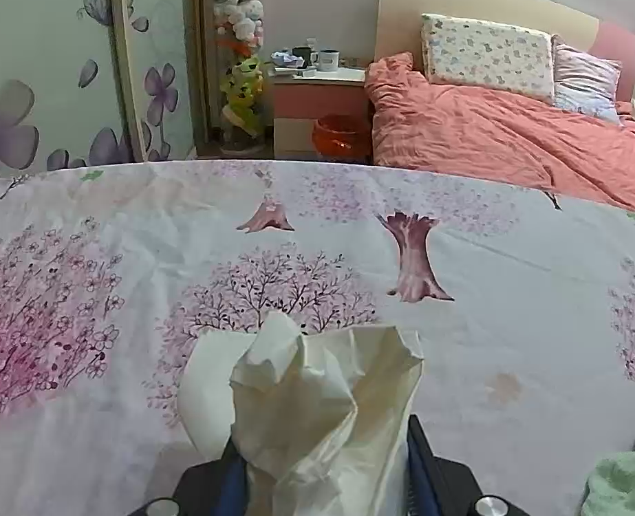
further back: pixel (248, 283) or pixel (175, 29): Pixel (175, 29)
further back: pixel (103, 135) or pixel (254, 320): Pixel (103, 135)
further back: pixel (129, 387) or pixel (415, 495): Pixel (129, 387)
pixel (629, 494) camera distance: 128 mm
